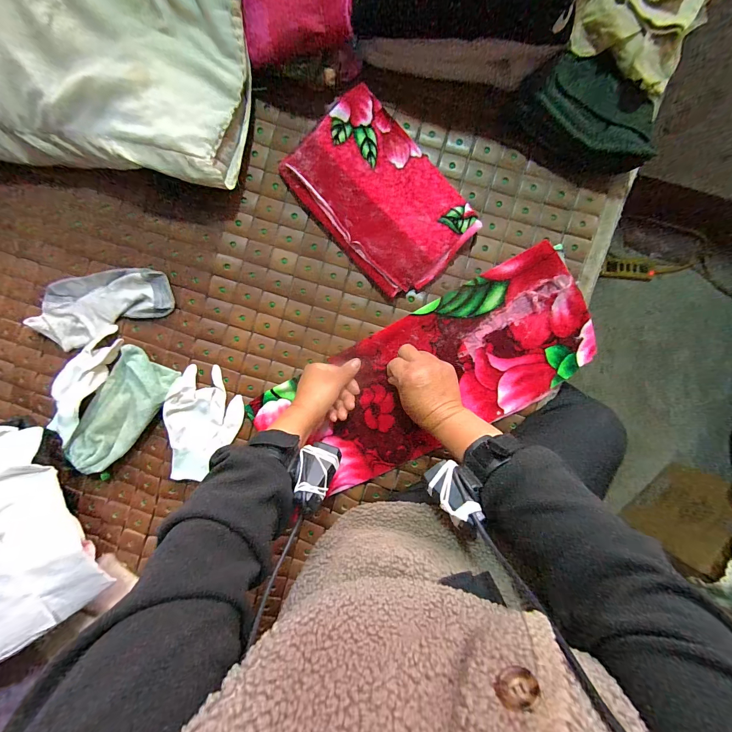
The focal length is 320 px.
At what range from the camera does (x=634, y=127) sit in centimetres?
37.1

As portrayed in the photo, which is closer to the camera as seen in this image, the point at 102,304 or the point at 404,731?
the point at 404,731

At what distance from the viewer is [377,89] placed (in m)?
0.436

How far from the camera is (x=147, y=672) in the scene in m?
0.168

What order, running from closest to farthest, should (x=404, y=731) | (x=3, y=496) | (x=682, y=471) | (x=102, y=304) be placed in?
(x=404, y=731) → (x=3, y=496) → (x=102, y=304) → (x=682, y=471)

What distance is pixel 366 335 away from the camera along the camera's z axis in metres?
0.461

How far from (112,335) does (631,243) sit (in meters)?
1.474

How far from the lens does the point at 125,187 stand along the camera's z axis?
448 millimetres

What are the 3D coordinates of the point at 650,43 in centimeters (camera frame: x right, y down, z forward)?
(30.2, -34.3, 34.3)

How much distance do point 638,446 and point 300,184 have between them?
4.490 ft

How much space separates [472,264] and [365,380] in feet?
0.717

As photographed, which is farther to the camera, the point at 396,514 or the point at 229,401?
the point at 229,401

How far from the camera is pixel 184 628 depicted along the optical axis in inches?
7.66

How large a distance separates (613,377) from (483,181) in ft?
3.454

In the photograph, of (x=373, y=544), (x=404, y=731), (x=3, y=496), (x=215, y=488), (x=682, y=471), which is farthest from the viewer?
(x=682, y=471)

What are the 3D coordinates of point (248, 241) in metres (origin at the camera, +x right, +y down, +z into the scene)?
(-0.166, -0.176, 0.456)

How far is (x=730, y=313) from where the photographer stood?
1120 mm

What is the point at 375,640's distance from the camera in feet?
0.609

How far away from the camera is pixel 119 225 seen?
1.519ft

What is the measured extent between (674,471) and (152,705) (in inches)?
55.41

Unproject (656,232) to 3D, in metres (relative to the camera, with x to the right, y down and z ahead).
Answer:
(0.934, -0.429, 1.036)

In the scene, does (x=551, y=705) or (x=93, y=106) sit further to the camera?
(x=93, y=106)

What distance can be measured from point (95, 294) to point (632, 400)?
4.917ft
